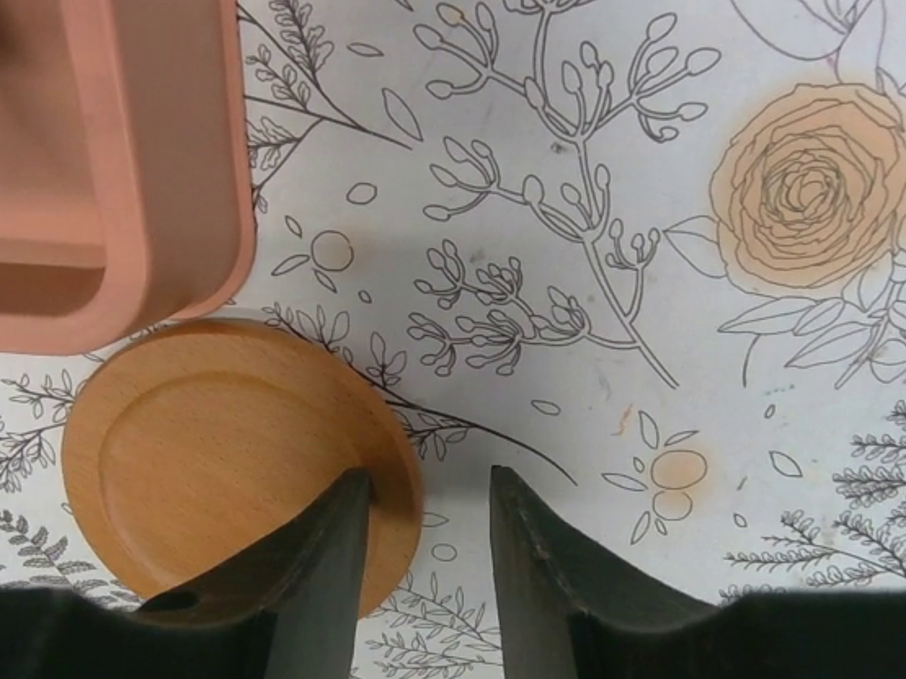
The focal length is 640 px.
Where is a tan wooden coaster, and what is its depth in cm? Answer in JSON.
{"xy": [217, 423], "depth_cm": 15.1}
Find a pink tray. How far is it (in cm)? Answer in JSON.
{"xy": [84, 209], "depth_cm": 12.0}
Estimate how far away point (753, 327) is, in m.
0.136
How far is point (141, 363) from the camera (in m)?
0.146
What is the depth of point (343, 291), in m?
0.140
